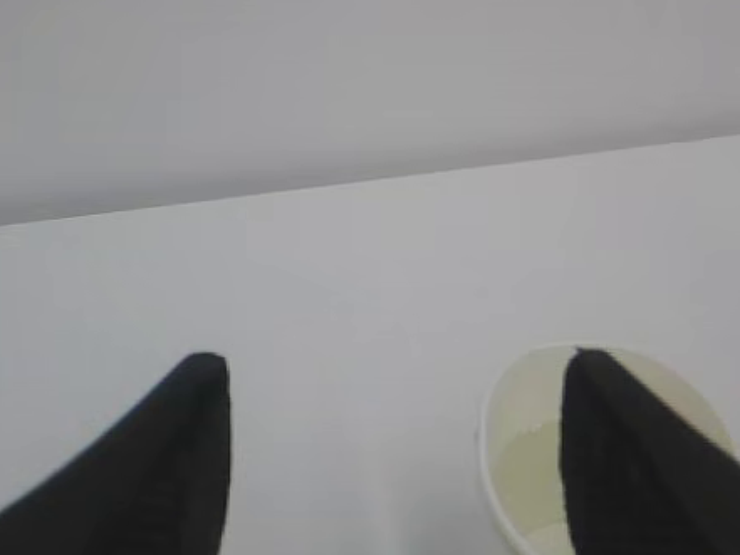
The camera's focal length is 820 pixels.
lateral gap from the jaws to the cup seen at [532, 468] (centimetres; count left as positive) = -4.0
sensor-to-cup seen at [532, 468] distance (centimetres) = 23.6
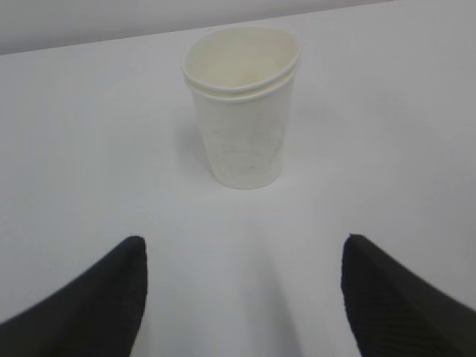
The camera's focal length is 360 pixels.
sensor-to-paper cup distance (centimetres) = 19.4
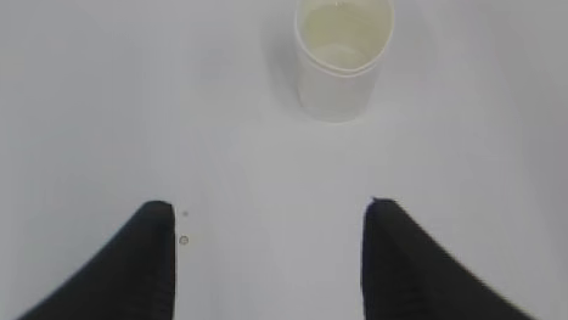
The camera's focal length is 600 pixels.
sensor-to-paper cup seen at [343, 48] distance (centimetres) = 43.7
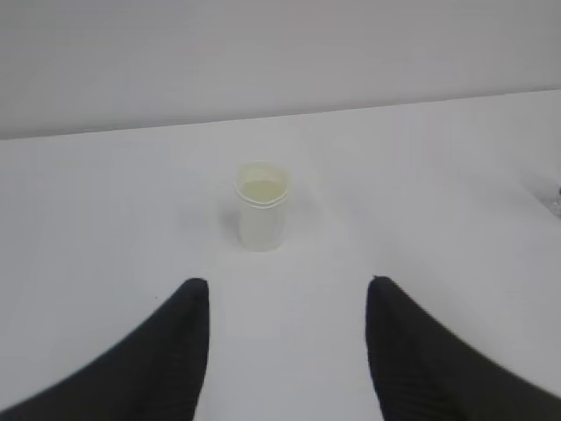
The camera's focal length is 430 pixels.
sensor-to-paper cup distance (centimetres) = 46.0
